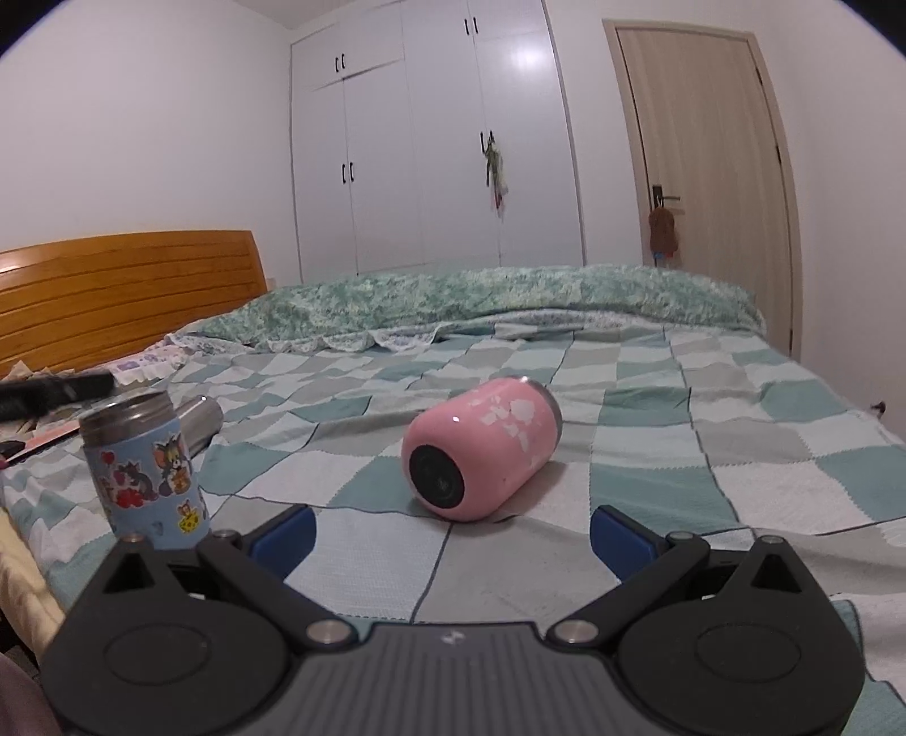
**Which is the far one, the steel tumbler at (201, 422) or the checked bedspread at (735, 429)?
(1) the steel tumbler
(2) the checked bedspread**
(1) the steel tumbler

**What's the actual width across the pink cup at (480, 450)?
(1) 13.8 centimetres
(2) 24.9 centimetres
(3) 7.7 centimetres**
(3) 7.7 centimetres

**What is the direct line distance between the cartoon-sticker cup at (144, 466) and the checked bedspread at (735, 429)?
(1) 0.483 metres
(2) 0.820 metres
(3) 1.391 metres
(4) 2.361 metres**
(1) 0.483 metres

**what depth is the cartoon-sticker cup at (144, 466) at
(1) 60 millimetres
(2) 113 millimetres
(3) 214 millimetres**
(3) 214 millimetres

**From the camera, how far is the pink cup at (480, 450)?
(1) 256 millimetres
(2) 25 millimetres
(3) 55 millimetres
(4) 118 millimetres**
(1) 256 millimetres

